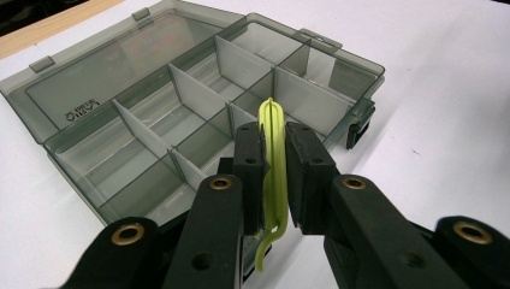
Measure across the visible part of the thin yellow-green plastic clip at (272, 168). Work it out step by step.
Actual size ≈ 5.0 cm
Edges: (271, 242), (274, 103)
Size in the image = √((274 − 271)² + (242 − 103)²) = 139 px
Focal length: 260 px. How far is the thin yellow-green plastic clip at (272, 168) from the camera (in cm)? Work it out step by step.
Distance = focal length × actual size / size in the image = 260 × 5.0 / 139 = 9.4 cm
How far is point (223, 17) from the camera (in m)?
0.273
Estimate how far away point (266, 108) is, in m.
0.098
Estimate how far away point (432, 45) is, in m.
0.275
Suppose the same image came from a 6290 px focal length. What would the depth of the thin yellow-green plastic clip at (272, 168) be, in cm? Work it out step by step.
Distance = focal length × actual size / size in the image = 6290 × 5.0 / 139 = 226.3 cm
